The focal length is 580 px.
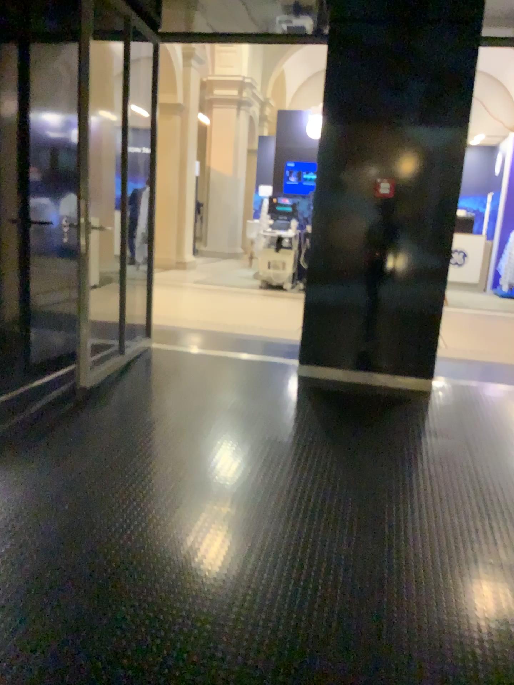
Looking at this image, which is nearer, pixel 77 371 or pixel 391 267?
pixel 77 371

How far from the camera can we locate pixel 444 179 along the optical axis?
406 centimetres

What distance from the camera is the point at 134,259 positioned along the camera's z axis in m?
4.80

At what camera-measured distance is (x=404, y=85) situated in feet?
13.0

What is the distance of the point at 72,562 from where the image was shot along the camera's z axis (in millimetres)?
2221

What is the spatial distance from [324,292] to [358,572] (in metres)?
2.42

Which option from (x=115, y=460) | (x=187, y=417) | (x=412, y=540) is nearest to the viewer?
(x=412, y=540)

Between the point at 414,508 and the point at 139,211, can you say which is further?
the point at 139,211

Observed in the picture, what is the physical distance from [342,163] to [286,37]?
3.70 ft

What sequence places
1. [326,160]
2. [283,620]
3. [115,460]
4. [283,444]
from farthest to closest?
[326,160]
[283,444]
[115,460]
[283,620]

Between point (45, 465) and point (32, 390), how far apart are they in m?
0.87

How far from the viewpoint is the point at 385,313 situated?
4.35m

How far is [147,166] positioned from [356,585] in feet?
12.5

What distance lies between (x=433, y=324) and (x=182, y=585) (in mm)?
2904

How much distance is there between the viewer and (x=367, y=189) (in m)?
4.17

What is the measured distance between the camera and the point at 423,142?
4047 millimetres

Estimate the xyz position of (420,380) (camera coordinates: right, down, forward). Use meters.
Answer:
(1.25, 0.34, 4.37)

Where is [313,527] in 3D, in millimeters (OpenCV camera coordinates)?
(251, 842, 2520)

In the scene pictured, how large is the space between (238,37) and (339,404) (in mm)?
2942

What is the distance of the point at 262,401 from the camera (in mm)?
3898

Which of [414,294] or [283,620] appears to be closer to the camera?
[283,620]

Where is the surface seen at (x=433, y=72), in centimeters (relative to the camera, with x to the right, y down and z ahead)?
(119, -176, 384)

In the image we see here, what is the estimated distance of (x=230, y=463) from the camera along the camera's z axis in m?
3.03
